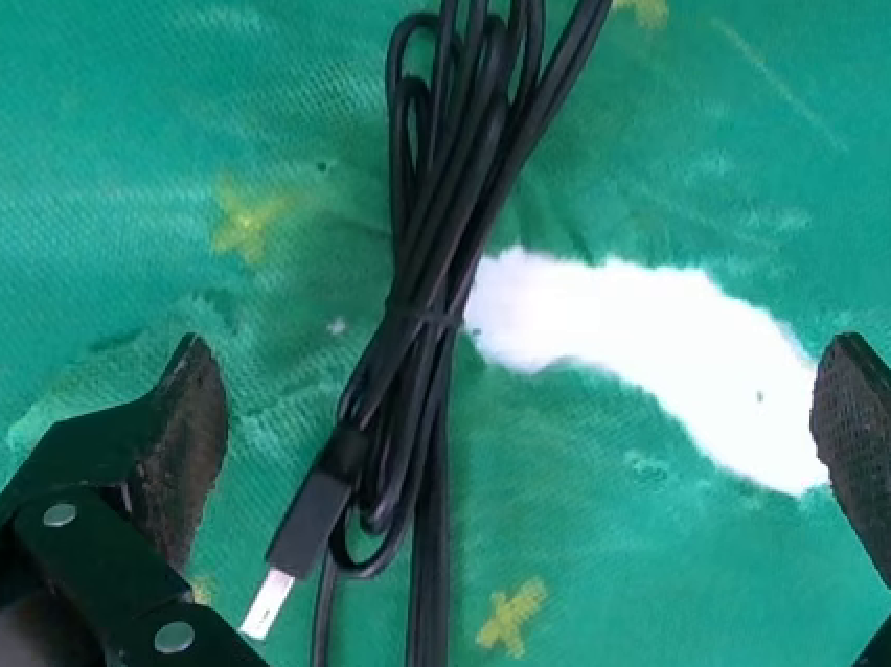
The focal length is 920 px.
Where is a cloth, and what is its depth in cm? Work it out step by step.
Position in the image: (641, 339)
Edges: (643, 394), (700, 269)
Size in the image = sqrt((700 - 643)**2 + (394 - 269)**2) = 137 px
Physical size ~ 2.4 cm
Distance from the camera = focal length * physical size / size in the image = 920 * 2.4 / 137 = 16.1 cm
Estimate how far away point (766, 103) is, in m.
0.159
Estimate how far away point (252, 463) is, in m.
0.148
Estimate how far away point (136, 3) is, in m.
0.139
